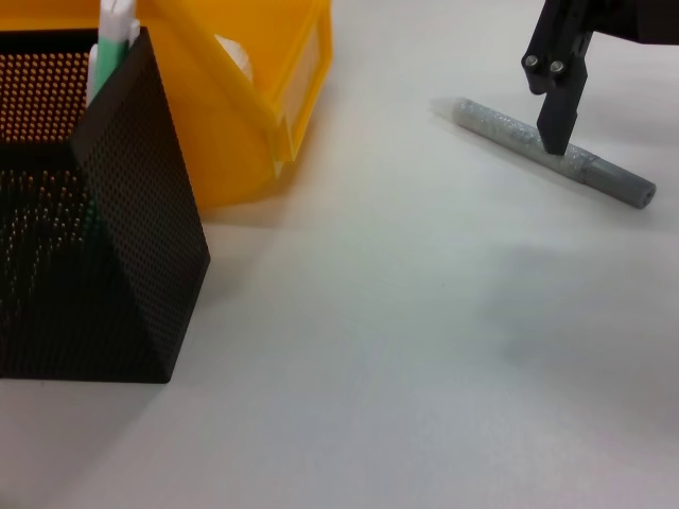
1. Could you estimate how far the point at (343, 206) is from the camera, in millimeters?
about 323 millimeters
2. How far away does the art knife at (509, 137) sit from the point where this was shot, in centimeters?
about 34.2 centimeters
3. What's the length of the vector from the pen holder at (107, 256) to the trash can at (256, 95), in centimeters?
about 9.9 centimeters
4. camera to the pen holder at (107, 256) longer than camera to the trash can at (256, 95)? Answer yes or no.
no
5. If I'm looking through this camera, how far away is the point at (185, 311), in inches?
about 10.5 inches
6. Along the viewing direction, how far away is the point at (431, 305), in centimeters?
about 27.0 centimeters
